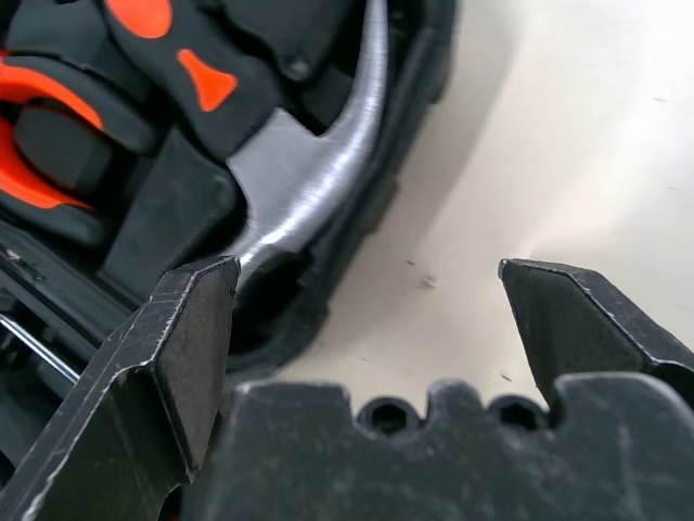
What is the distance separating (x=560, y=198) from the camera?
12.0 centimetres

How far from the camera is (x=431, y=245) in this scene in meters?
0.13

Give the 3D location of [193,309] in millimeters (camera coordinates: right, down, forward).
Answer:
(-26, 9, 72)

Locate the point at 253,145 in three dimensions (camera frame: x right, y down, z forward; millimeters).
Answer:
(-26, -31, 120)

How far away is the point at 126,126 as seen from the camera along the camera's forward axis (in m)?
0.13

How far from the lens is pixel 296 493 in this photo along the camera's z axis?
4.0 centimetres

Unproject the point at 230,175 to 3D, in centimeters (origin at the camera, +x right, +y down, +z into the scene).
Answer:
(-3.3, -2.3, 12.4)

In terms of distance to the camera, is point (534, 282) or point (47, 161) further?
point (47, 161)

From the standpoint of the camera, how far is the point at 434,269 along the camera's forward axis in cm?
12.6

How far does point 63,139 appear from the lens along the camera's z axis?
143 millimetres

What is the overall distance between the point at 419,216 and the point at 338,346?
0.05 metres

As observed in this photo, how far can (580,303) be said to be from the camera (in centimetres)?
7.4

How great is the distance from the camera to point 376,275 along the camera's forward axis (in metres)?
0.13

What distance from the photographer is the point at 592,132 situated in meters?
0.12

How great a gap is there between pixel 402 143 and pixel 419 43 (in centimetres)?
2.6

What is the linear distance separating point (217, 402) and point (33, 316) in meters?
0.11

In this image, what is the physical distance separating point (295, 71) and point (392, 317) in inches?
2.95

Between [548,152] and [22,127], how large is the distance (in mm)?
175

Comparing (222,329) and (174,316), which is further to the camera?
(222,329)

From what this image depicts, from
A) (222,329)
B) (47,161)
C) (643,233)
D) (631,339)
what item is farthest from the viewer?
(47,161)

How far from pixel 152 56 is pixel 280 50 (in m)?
0.04

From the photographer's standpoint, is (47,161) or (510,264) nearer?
(510,264)

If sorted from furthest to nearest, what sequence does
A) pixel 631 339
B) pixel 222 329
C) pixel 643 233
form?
1. pixel 643 233
2. pixel 222 329
3. pixel 631 339
